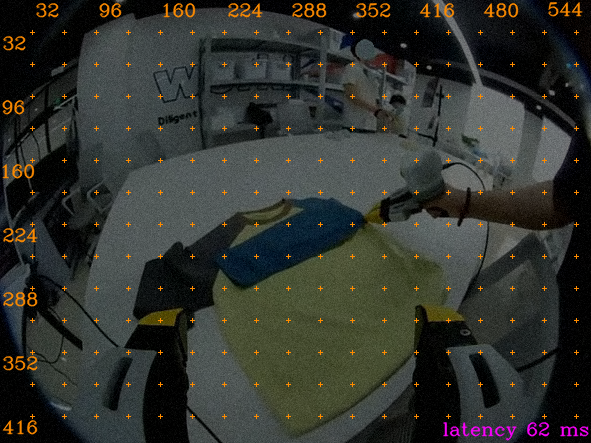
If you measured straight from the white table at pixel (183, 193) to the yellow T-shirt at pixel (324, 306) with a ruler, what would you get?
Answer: It's about 0.505 metres.
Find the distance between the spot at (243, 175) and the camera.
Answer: Estimated at 0.636 metres.
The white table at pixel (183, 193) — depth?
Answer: Around 0.526 metres.
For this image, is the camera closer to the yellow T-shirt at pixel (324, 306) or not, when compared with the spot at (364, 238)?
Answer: Yep
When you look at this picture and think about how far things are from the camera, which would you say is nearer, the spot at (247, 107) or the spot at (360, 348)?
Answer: It looks like the spot at (360, 348) is nearer.
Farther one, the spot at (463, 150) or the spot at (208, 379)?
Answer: It's the spot at (463, 150).
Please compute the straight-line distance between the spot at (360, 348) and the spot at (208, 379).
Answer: I get 0.188 metres.
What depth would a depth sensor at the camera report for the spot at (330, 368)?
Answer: Somewhere near 0.178 metres.
